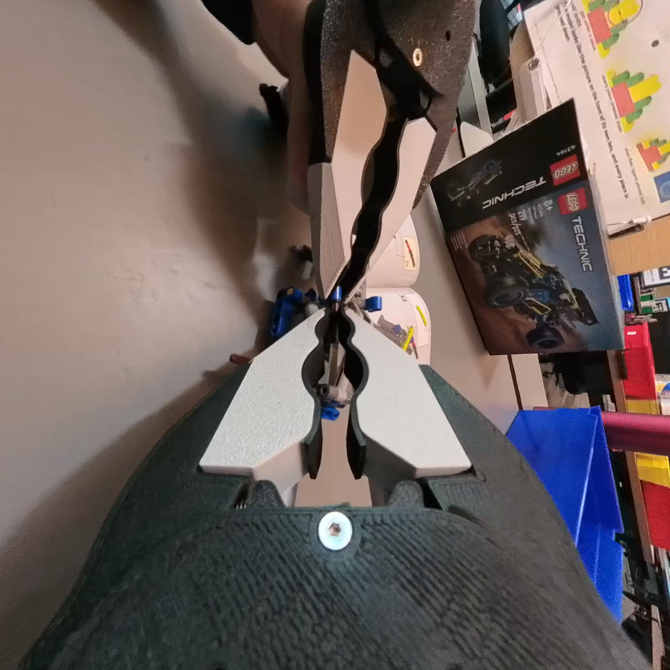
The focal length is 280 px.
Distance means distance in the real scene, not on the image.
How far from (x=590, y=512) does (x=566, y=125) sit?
1.829 ft

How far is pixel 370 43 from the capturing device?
0.114 meters

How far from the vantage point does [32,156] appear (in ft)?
0.389

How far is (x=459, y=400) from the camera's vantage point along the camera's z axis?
8.1 centimetres

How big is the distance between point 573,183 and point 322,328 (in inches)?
12.11

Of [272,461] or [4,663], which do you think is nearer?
[272,461]

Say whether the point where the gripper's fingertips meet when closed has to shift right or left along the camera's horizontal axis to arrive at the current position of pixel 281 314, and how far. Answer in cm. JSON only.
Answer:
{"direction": "left", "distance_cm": 3.3}

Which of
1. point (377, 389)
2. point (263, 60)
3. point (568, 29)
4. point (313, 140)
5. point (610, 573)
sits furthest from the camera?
point (610, 573)

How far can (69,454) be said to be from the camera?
0.383ft

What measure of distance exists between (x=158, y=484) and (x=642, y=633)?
3715mm

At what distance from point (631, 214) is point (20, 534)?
0.572 metres

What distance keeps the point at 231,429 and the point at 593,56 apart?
1.766 ft

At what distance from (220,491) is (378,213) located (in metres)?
0.137

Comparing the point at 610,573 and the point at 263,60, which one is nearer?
the point at 263,60

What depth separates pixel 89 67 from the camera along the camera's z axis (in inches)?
5.31

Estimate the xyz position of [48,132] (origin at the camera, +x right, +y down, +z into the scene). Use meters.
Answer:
(-0.125, -0.088, 0.123)

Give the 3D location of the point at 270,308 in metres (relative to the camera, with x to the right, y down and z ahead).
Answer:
(-0.043, -0.018, 0.187)

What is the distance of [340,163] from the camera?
0.123 metres

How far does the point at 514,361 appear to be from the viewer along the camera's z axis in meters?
0.499

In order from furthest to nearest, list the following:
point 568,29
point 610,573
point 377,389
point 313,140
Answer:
point 610,573 → point 568,29 → point 313,140 → point 377,389

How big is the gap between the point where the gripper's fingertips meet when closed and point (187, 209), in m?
0.101

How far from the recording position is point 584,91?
1.088 feet

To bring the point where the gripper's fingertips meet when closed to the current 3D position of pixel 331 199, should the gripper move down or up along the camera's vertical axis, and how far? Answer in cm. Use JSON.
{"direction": "up", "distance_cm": 4.7}

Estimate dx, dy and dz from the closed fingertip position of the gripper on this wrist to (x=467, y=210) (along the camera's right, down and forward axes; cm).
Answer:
(15.7, -13.3, 18.1)

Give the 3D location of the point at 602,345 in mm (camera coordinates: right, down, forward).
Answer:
(307, 12, 322)

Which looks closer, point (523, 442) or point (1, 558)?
point (1, 558)

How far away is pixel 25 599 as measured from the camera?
0.105 metres
